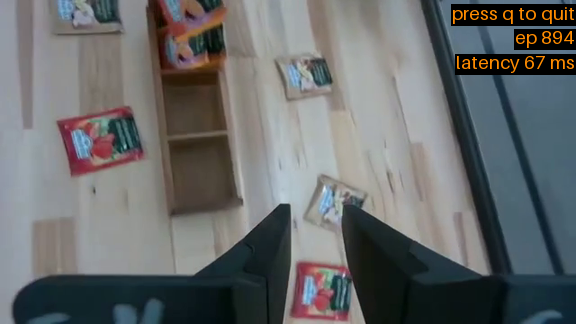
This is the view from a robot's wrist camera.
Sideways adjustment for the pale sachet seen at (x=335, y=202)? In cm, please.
5.0 cm to the right

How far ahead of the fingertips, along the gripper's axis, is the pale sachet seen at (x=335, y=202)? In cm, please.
25.1 cm

